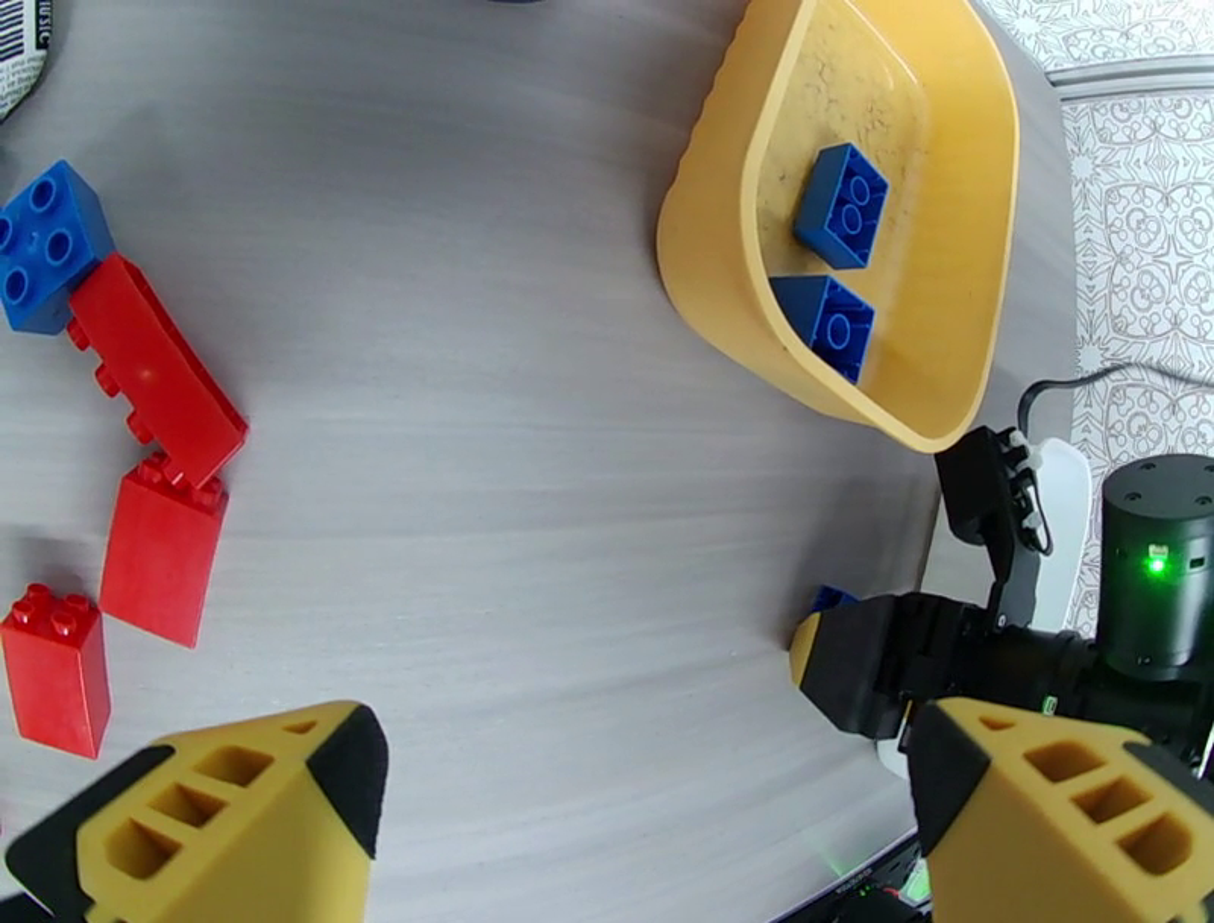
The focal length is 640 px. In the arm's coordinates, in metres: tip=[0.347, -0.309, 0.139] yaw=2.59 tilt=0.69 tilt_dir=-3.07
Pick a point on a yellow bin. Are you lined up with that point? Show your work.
Yellow bin: pixel (713, 260)
Spot straight below the gripper: (408, 574)
Offset right in the picture ≈ 0.082 m
Offset up in the picture ≈ 0.098 m
Picture right, in the arm's axes = (cos(yaw), sin(yaw)) = (cos(2.59), sin(2.59)) = (-0.852, 0.524)
Picture up, in the arm's axes = (-sin(yaw), cos(yaw)) = (-0.524, -0.852)
Move = offset right × picture right + offset up × picture up = 0.082 × (-0.852, 0.524) + 0.098 × (-0.524, -0.852) = (-0.121, -0.041) m
New position = tip + move = (0.347, -0.309) + (-0.121, -0.041) = (0.226, -0.350) m
Length of the move = √((-0.121)² + (-0.041)²) = 0.128 m
Lined up (within 0.02 m)? 0.128 ≥ 0.02, so no
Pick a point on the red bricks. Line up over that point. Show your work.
Red bricks: pixel (152, 380)
Spot straight below the gripper: (408, 574)
Offset right in the picture ≈ -0.076 m
Offset up in the picture ≈ 0.062 m
Picture right, in the arm's axes = (cos(yaw), sin(yaw)) = (cos(2.59), sin(2.59)) = (-0.852, 0.524)
Picture up, in the arm's axes = (-sin(yaw), cos(yaw)) = (-0.524, -0.852)
Move = offset right × picture right + offset up × picture up = -0.076 × (-0.852, 0.524) + 0.062 × (-0.524, -0.852) = (0.032, -0.093) m
New position = tip + move = (0.347, -0.309) + (0.032, -0.093) = (0.379, -0.402) m
Length of the move = √(0.032² + (-0.093)²) = 0.098 m
Lined up before moving (within 0.02 m)? 0.098 ≥ 0.02, so no
